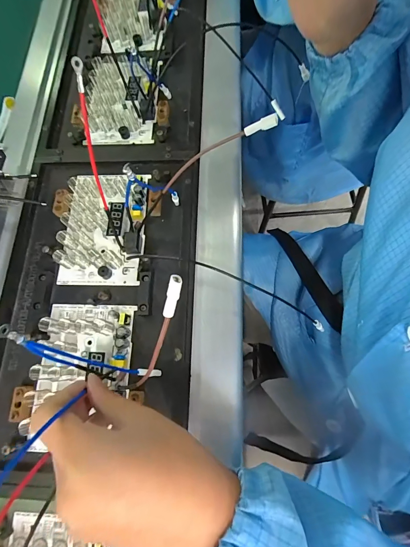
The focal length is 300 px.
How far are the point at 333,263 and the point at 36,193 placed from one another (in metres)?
0.39

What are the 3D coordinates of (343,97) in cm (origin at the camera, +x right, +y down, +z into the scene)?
(12.2, -15.4, 26.6)

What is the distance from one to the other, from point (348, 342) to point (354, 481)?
234mm

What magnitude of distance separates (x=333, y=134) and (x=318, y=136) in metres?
0.32

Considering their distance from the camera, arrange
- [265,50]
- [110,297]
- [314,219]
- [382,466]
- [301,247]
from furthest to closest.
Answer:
1. [314,219]
2. [265,50]
3. [301,247]
4. [382,466]
5. [110,297]

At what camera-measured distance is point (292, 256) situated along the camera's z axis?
49.3cm

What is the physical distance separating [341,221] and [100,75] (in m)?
0.91

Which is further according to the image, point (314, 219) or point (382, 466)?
point (314, 219)

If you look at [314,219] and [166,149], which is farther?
[314,219]

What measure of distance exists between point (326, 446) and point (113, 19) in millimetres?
660

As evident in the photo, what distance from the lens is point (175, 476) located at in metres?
0.16

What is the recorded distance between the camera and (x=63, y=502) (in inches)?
5.65

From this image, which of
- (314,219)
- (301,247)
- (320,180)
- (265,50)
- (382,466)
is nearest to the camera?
(382,466)

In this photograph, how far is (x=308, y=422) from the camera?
1.400 ft

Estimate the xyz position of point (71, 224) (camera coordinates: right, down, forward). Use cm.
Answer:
(-14.5, -5.4, 33.0)

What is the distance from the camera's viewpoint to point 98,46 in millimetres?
433

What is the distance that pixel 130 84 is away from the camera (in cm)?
37.8

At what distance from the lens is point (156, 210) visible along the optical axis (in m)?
0.34

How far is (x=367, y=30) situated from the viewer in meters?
0.24

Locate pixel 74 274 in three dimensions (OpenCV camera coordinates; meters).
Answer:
(-0.140, 0.001, 0.326)

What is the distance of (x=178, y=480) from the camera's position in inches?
6.29

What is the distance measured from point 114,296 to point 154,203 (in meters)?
0.11

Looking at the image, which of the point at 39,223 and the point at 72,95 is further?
the point at 72,95
